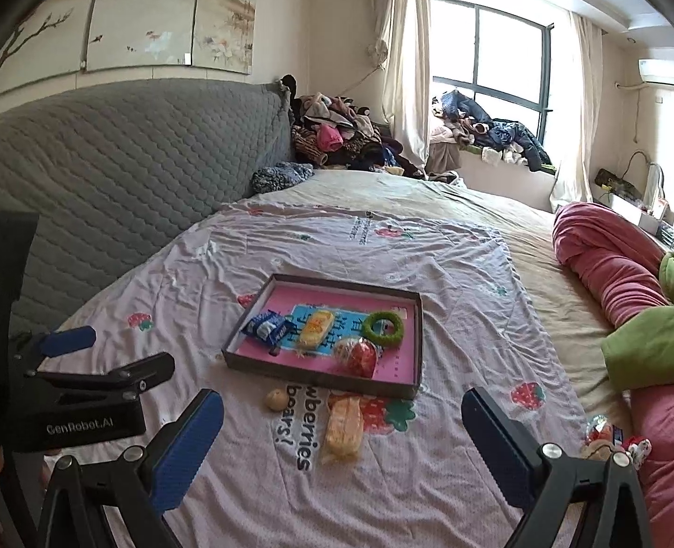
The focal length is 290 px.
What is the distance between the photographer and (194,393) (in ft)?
1.19

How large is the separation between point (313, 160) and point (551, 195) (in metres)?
2.41

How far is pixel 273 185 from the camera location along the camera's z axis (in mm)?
1304

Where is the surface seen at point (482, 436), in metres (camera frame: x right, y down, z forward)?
(0.053, 0.058, 0.083)

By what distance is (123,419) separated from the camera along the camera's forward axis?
0.09 meters

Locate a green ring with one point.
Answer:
[383,326]

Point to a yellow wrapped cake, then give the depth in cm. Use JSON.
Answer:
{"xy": [316, 328], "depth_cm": 45.9}

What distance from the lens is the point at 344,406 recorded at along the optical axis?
0.34m

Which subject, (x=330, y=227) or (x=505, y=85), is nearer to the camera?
(x=330, y=227)

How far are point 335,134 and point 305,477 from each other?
1.88 metres

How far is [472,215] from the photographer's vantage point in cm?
111.3

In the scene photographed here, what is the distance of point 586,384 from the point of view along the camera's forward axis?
0.36 metres

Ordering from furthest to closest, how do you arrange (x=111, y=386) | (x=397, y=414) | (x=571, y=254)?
(x=571, y=254) > (x=397, y=414) > (x=111, y=386)

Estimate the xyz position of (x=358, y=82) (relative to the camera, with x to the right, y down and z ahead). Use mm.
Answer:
(176, -1775, 2220)

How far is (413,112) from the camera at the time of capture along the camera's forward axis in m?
2.21

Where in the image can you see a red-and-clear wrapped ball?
[358, 356]

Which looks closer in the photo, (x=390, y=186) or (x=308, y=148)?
(x=390, y=186)

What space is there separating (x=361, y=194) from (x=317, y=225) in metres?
0.47

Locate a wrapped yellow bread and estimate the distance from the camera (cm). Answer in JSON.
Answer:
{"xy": [344, 425], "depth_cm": 31.2}

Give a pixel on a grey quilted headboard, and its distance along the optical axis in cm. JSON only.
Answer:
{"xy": [113, 176], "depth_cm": 60.4}

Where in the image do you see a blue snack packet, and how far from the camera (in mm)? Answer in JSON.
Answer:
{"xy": [266, 328], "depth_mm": 459}

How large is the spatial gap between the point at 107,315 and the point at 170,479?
24.06 inches

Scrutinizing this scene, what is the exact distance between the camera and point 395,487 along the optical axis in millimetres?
255
